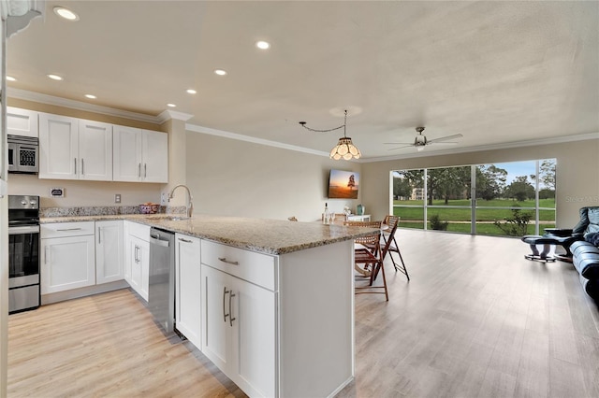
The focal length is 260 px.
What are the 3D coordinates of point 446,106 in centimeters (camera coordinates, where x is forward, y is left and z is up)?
(369, -209, 130)

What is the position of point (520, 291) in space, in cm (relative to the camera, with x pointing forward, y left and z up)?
(317, -269, -112)

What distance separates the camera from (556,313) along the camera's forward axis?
8.46 ft

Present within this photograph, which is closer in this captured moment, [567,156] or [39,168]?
[39,168]

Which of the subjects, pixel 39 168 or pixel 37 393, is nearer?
pixel 37 393

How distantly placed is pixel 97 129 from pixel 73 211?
1135 mm

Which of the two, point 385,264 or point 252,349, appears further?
point 385,264

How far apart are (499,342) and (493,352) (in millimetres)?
191

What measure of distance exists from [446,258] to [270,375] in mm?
4486

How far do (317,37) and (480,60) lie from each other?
159 cm

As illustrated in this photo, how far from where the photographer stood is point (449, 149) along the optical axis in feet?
23.5

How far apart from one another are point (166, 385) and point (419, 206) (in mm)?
8136

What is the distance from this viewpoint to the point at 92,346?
2080 millimetres

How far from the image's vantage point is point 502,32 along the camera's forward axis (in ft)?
6.66

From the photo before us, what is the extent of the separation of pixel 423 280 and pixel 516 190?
5.69 meters

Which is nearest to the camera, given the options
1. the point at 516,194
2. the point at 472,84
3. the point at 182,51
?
the point at 182,51

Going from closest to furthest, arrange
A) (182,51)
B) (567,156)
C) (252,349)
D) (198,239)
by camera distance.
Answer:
1. (252,349)
2. (198,239)
3. (182,51)
4. (567,156)

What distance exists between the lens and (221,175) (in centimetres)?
513

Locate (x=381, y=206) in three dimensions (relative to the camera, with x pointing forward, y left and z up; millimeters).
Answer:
(8703, -2732, -265)

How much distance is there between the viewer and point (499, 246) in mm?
5828

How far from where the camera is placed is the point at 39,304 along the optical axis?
279cm

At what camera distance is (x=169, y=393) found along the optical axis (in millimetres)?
1573

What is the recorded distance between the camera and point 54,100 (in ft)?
10.7
